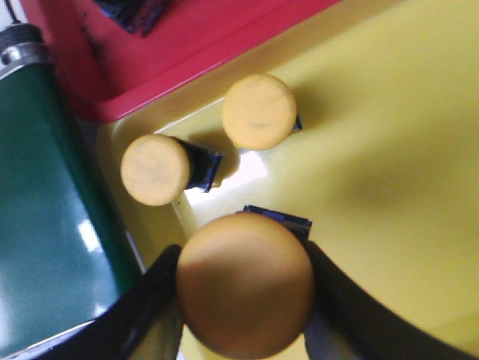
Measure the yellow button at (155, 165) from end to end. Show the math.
Real size ≈ 3.8 cm
Edge pixels: (155, 134), (155, 205)
Apparent size = 205 - 134 = 71 px
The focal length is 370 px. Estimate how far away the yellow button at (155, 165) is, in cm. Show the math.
Distance = focal length × real size / apparent size = 370 × 3.8 / 71 = 19.8 cm
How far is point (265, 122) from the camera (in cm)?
18.4
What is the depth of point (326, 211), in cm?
25.6
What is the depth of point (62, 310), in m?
0.222
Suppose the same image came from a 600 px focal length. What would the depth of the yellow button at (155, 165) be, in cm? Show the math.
Distance = focal length × real size / apparent size = 600 × 3.8 / 71 = 32.1 cm
